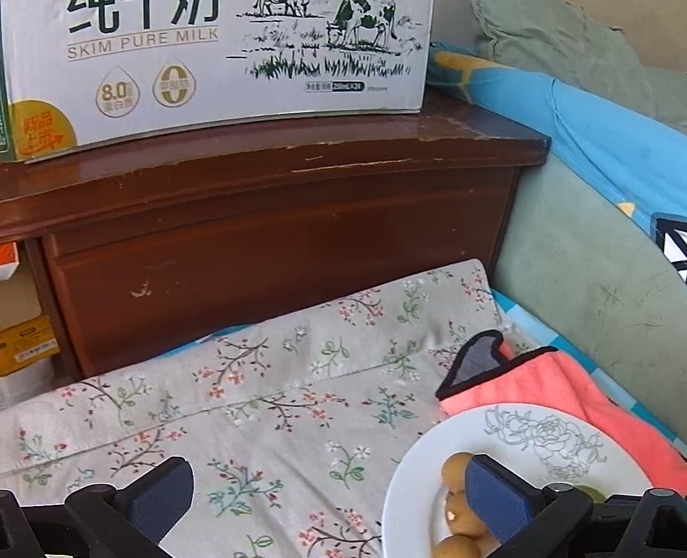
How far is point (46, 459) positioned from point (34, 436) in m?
0.019

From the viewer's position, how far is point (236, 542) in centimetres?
23.8

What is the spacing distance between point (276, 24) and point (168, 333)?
0.254m

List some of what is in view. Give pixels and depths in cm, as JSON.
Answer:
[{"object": "plate", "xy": [536, 449], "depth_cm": 30.1}, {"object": "dark wooden cabinet", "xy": [267, 218], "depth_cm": 34.2}, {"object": "milk carton box", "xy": [217, 30], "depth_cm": 29.7}, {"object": "blue-green cushion", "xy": [674, 218], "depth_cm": 33.0}]

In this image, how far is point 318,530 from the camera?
0.821 ft

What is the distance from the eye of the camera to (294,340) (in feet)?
1.188

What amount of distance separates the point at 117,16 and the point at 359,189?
22.8cm

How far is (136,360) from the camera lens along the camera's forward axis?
1.124 ft

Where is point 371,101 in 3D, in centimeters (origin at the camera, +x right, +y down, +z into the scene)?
(2.5, -15.7, 39.2)

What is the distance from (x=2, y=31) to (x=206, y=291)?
25.4 centimetres

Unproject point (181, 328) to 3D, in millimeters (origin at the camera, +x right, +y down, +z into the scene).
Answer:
(-128, 37, 352)

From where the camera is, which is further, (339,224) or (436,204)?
(436,204)

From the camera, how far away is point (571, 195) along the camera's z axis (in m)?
0.432

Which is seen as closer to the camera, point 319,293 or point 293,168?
point 293,168

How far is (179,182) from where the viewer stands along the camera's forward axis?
0.278 m

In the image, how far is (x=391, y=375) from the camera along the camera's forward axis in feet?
1.256

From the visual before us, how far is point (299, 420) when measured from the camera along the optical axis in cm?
32.7

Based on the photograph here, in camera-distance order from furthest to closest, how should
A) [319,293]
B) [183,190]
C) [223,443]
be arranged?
1. [319,293]
2. [223,443]
3. [183,190]
